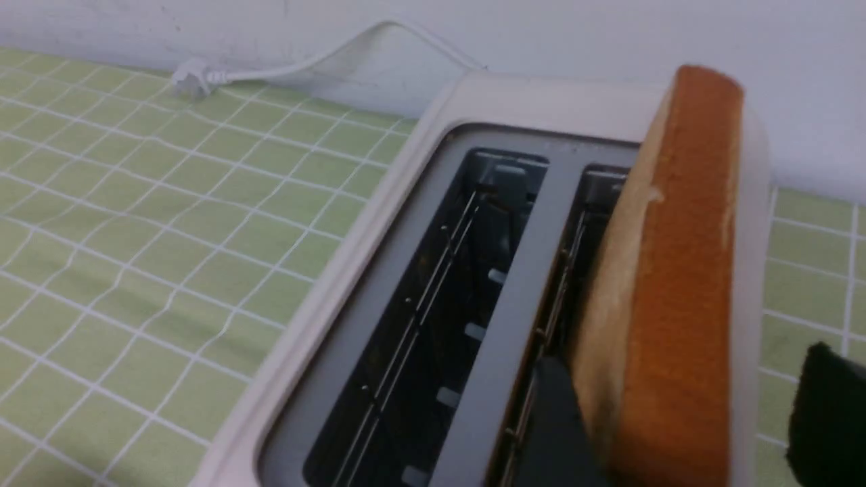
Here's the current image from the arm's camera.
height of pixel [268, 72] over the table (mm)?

18 mm

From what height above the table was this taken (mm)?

314 mm

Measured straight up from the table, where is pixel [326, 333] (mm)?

166 mm

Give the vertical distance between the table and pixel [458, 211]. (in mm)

157 mm

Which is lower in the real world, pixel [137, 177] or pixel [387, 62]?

pixel [137, 177]

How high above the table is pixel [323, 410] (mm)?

166 mm

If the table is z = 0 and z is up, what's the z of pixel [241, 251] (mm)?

0 mm

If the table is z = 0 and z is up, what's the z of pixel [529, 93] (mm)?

168 mm

